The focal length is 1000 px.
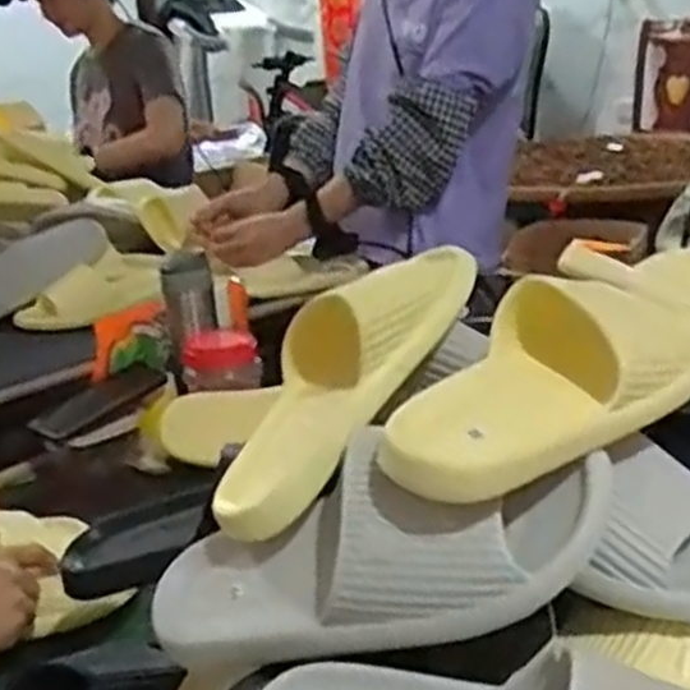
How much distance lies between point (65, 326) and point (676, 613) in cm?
96.9

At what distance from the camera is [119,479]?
1.153 meters

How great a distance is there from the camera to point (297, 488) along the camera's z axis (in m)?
0.596

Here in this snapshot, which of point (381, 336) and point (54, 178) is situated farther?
point (54, 178)

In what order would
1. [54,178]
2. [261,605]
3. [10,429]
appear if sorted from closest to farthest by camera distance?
[261,605]
[10,429]
[54,178]

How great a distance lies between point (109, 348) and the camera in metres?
1.191

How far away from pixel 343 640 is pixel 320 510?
3.55 inches

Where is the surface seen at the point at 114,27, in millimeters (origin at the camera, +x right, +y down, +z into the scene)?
(-501, -690, 2178)

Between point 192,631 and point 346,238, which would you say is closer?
point 192,631

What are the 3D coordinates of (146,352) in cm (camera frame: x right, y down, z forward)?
(-24.4, 0.9, 122.9)

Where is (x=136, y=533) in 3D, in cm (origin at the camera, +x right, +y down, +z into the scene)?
(-15.7, 14.1, 75.0)

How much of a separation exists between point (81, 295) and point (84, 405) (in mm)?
227

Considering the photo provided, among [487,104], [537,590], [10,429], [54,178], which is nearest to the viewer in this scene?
[537,590]

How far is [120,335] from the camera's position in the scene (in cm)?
120.7

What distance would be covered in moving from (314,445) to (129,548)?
222 mm

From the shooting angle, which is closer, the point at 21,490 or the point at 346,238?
the point at 21,490

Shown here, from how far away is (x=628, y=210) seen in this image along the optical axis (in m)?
2.695

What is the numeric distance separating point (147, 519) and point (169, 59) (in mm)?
1626

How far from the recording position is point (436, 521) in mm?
524

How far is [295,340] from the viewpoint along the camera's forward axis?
664 millimetres

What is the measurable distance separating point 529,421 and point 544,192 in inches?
94.45

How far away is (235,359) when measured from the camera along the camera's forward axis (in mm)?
1119

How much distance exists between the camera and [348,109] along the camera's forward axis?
1.469m
